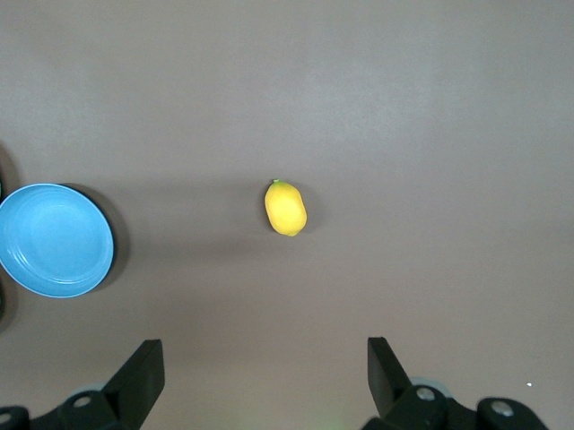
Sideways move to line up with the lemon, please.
right: 0.6 cm
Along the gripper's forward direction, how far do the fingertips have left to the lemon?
around 37.1 cm
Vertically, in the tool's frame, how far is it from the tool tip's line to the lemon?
up: 3.9 cm
